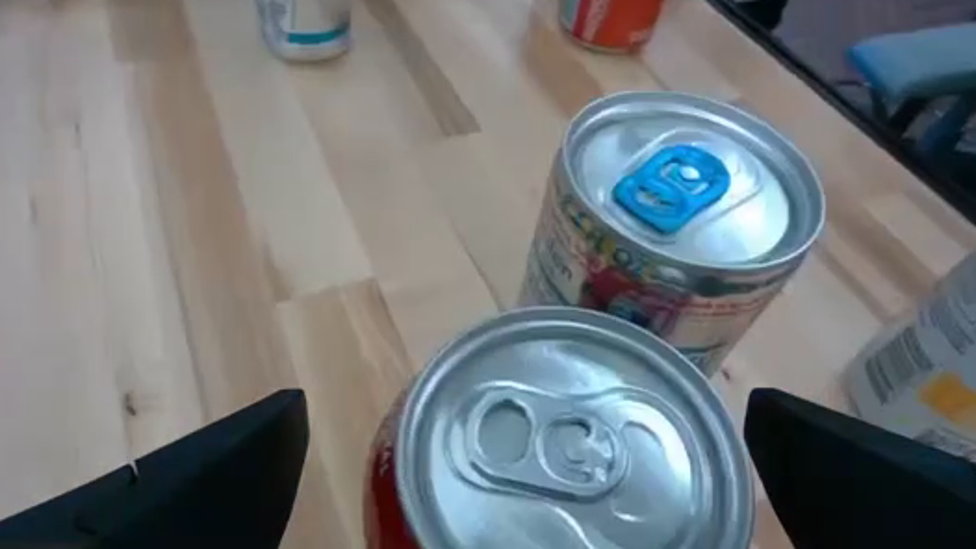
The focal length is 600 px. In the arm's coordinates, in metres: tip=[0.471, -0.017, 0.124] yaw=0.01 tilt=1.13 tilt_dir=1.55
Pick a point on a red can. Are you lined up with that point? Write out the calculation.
Red can: pixel (568, 483)
Going straight down, the gripper lands at: (528, 416)
Error right in the picture: about 0.004 m
Error up in the picture: about -0.018 m
Picture right, in the arm's axes = (cos(yaw), sin(yaw)) = (cos(0.01), sin(0.01)) = (1.000, 0.010)
Picture up, in the arm's axes = (-sin(yaw), cos(yaw)) = (-0.010, 1.000)
Move = error right * picture right + error up * picture up = 0.004 * (1.000, 0.010) + (-0.018) * (-0.010, 1.000) = (0.004, -0.018) m
Target = tip + move = (0.471, -0.017) + (0.004, -0.018) = (0.475, -0.035) m
Length of the move = sqrt(0.004^2 + (-0.018)^2) = 0.018 m
Lined up (within 0.02 m)? 0.018 < 0.02, so yes
